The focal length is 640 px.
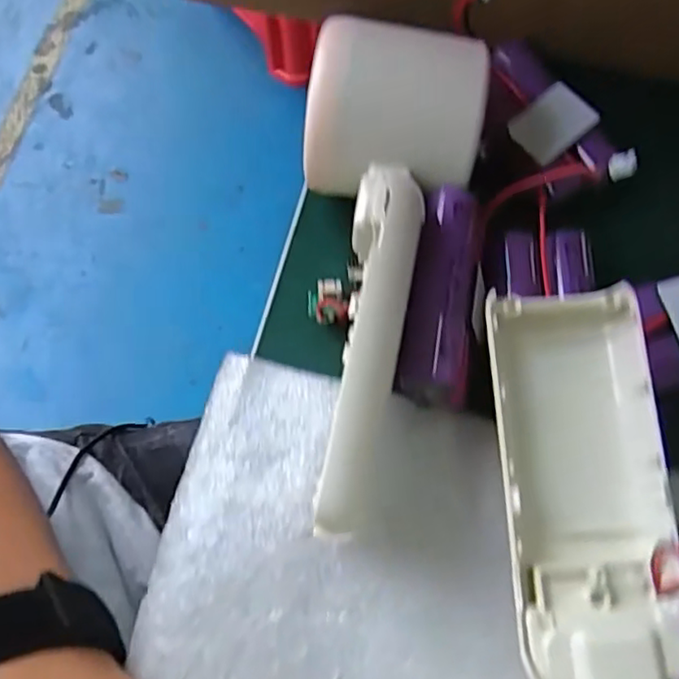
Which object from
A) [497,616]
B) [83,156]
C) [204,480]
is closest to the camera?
[497,616]

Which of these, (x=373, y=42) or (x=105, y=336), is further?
(x=105, y=336)

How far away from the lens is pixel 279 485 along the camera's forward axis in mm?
207

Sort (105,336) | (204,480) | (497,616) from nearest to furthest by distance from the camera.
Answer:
(497,616) → (204,480) → (105,336)

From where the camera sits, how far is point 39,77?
1144 millimetres

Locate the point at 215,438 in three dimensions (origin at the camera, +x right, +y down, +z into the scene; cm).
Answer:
(-4.1, 3.3, 21.5)

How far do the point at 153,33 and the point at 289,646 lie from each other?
121.5 centimetres

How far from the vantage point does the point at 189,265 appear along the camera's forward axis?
3.392 feet

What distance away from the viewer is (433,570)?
7.70 inches

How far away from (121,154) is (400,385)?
1.030m

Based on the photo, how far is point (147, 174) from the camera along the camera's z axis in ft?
3.544

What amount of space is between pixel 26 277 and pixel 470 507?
988mm

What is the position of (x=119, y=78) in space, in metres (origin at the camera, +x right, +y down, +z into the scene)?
(-0.399, -0.474, 1.173)

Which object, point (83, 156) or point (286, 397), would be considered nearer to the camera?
point (286, 397)

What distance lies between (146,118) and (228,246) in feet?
0.986

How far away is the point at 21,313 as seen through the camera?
1002mm

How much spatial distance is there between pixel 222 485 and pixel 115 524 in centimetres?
20.1

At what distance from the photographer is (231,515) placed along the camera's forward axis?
205mm

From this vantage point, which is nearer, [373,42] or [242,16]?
[373,42]

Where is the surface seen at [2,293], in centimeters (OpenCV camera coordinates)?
(-52.9, -7.3, 101.8)

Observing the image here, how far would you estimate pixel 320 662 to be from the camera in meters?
0.191

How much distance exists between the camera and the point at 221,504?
0.678 ft

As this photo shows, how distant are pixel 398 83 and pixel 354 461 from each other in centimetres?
12.3
